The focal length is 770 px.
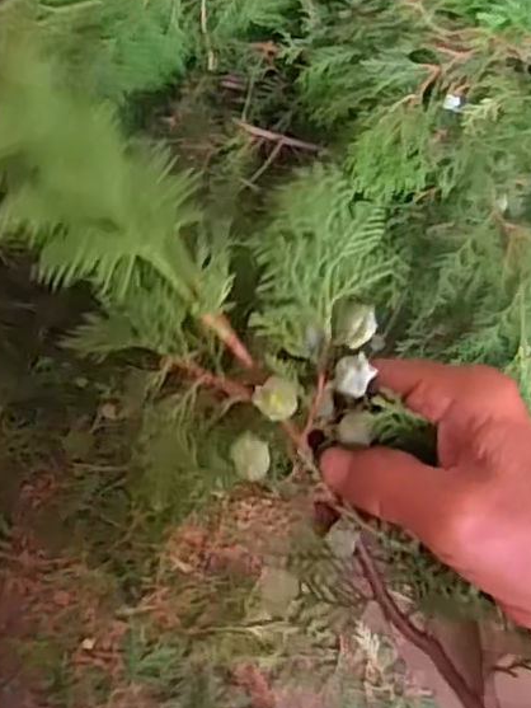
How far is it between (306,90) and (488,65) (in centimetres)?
14.9

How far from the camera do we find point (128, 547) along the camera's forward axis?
69.8 centimetres

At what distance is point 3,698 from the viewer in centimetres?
67.6

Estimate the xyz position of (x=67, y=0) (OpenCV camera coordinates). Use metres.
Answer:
(-0.168, -0.298, 0.647)

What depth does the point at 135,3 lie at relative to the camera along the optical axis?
64.7cm

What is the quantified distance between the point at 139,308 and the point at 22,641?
0.483m

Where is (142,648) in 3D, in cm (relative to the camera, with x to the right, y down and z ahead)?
(-11.2, 26.6, 68.5)

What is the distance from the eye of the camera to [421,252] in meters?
0.658

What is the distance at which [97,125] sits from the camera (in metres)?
0.264

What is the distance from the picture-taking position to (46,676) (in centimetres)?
67.5

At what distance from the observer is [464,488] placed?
0.837 feet

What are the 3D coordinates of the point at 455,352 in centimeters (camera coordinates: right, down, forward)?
(15.8, -0.1, 65.4)

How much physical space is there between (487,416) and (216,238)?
126 mm

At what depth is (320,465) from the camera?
0.952ft

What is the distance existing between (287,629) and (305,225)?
1.685ft

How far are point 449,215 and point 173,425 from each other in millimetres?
408

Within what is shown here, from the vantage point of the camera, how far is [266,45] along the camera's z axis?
0.658 meters
